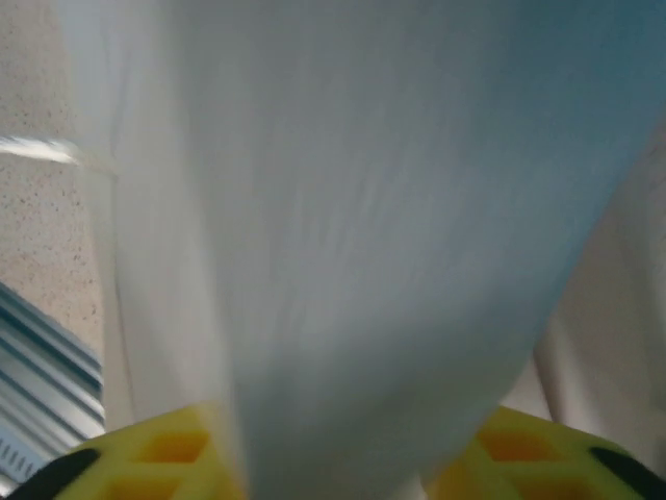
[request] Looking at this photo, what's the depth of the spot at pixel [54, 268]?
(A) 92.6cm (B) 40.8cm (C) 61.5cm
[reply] B
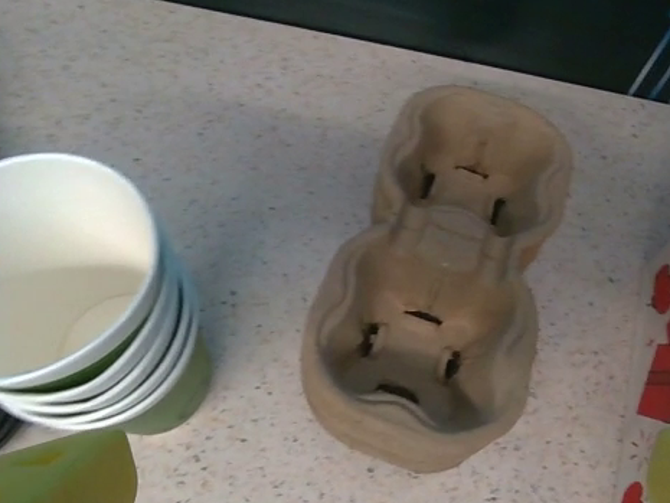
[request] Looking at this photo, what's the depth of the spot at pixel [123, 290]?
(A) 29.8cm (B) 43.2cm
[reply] A
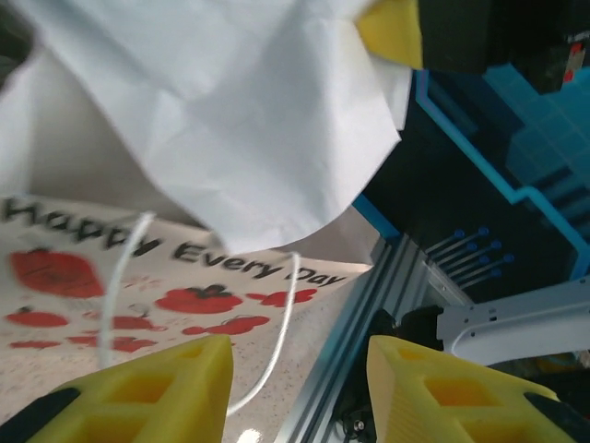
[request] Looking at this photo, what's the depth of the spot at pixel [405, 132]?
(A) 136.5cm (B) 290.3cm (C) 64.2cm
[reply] C
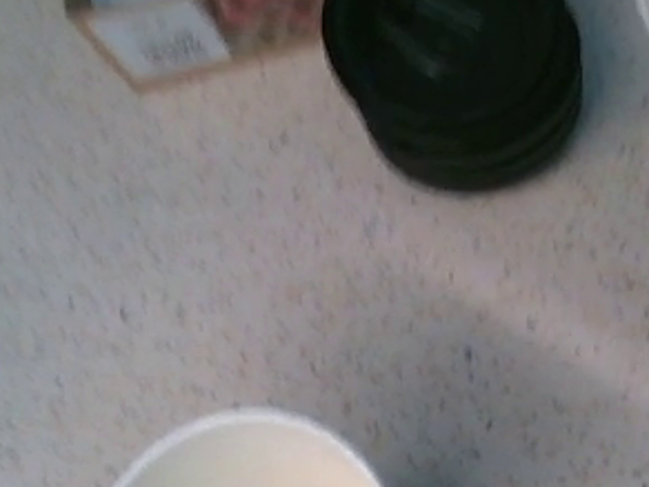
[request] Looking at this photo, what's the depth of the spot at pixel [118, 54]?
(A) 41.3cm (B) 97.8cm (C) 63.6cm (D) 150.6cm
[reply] A
